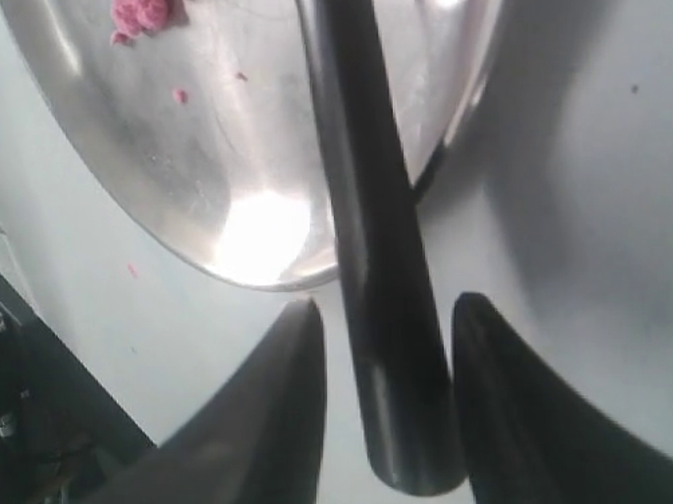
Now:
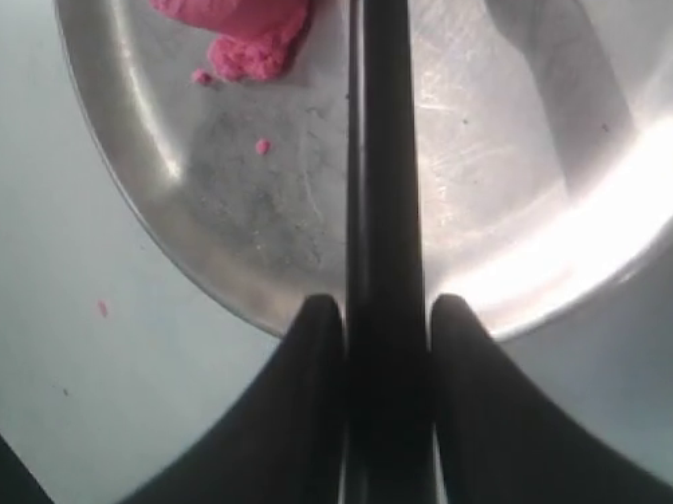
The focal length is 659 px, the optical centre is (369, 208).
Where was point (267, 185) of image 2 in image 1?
[193, 132]
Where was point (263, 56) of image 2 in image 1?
[143, 4]
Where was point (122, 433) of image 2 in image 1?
[175, 381]
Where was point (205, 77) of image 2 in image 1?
[121, 36]
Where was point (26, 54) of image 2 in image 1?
[14, 50]
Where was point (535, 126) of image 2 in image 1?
hidden
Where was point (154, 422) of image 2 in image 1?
[191, 369]
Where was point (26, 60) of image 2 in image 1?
[16, 56]
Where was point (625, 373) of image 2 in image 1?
[507, 265]
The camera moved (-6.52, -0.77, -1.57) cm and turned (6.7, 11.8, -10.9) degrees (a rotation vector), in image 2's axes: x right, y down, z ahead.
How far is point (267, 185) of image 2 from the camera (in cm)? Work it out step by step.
In image 1: (193, 132)
Lens distortion: small
Without the rotation = (193, 132) rotated by (-6.7, -11.8, 10.9) degrees = (52, 159)
Disparity in x = 52 - 267 = -215 px
Pixels from centre = 52 - 369 = -317 px
Depth = (focal length · move right - pixels from centre · move ahead) / disparity = (659 · (-6.52) - (-317) · (-1.57)) / (-215) = (-4296.68 - 497.69) / (-215) = -4794.37 / (-215) = 22.3 cm
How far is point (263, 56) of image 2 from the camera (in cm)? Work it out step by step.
In image 1: (143, 4)
Lens distortion: small
Without the rotation = (143, 4) rotated by (-6.7, -11.8, 10.9) degrees = (29, 17)
Disparity in x = 29 - 263 = -234 px
Pixels from centre = 29 - 369 = -340 px
Depth = (focal length · move right - pixels from centre · move ahead) / disparity = (659 · (-6.52) - (-340) · (-1.57)) / (-234) = (-4296.68 - 533.8) / (-234) = -4830.48 / (-234) = 20.6 cm
